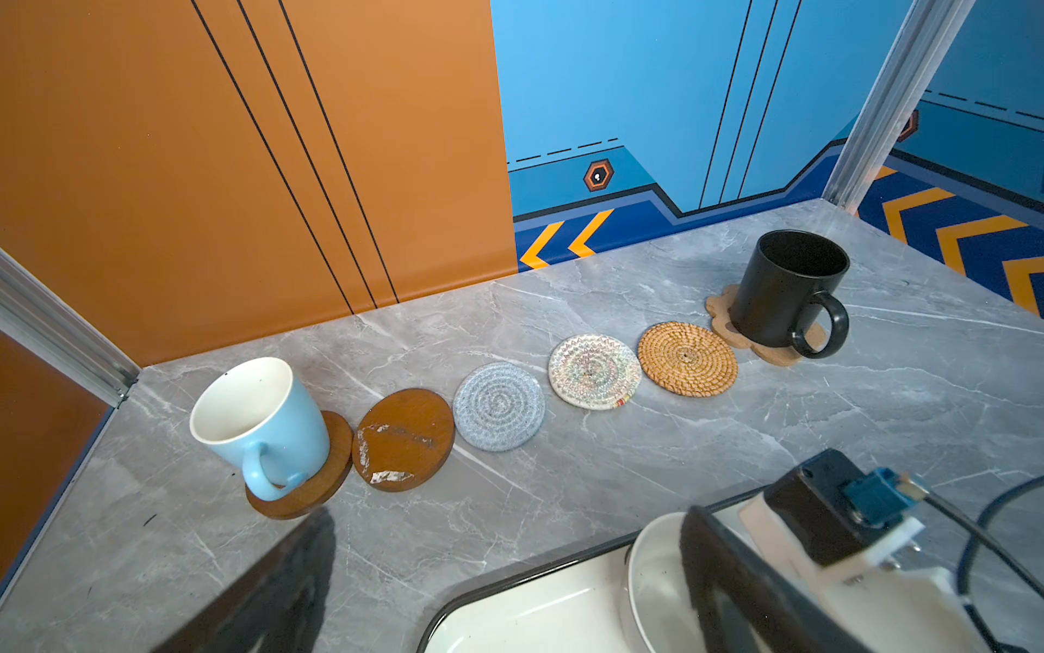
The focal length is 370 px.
longest dimension the blue mug at 277,427
a. 21.3 cm
b. 38.5 cm
c. 11.8 cm
d. 6.5 cm

c.

Which is further into the scene, the tray at 552,608 or the tan rattan coaster at 687,359?
a. the tan rattan coaster
b. the tray

a.

How far are the bare brown disc at 404,436 and the tan rattan coaster at 687,359 from each other?
a. 71.8 cm
b. 15.2 cm
c. 33.1 cm

c.

